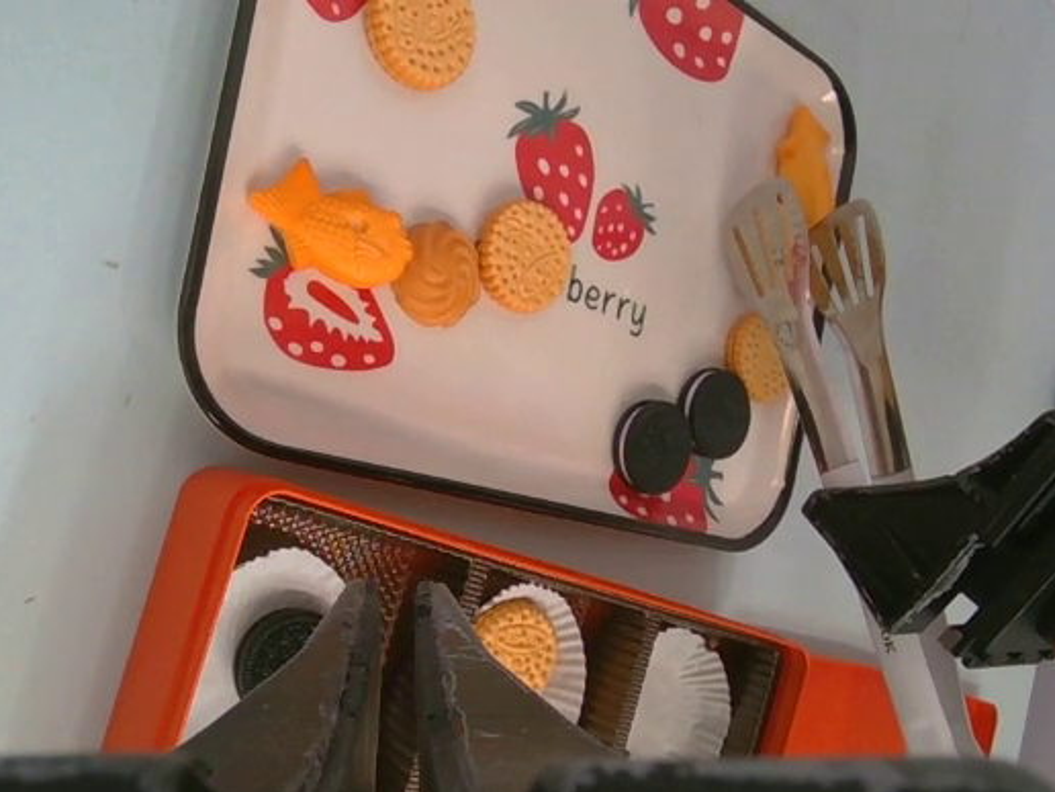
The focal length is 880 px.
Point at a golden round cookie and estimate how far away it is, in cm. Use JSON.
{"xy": [524, 240], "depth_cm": 37.4}
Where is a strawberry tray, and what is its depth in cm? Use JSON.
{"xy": [614, 113], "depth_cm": 40.7}
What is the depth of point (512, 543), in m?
0.405
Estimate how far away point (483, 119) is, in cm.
36.9
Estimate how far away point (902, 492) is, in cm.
35.2
